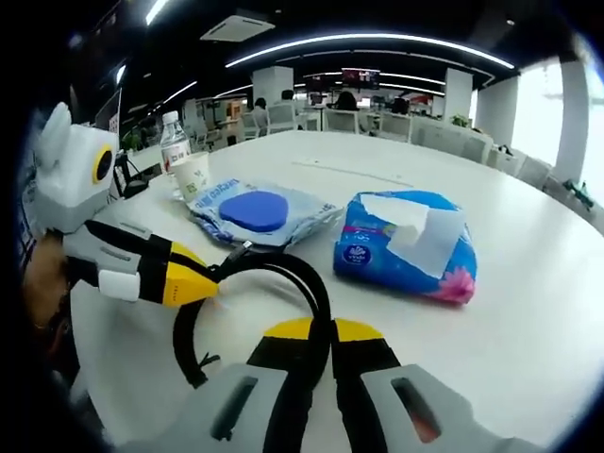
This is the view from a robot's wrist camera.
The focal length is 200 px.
**Question:** Is point (352, 341) further back in the scene than point (217, 212)?
**Answer:** no

**Question:** What is the distance between the camera and point (238, 264)?
**Answer:** 17 cm

**Question:** Give me the range from the camera to point (290, 105).
**Answer:** 232 cm

**Question:** Determine the distance from point (217, 212) to point (238, 264).
**Answer:** 13 cm

**Question:** Tell which is farther away: point (315, 137) or point (463, 352).
**Answer:** point (315, 137)

**Question:** Would point (385, 209) be more than 40 cm from the camera in this shot?
**Answer:** no

